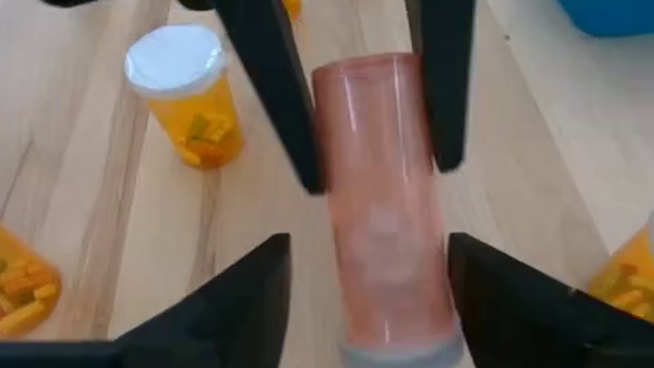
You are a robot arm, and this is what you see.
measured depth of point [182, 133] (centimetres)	22.4
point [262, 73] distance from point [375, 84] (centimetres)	2.3
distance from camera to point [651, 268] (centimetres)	14.9
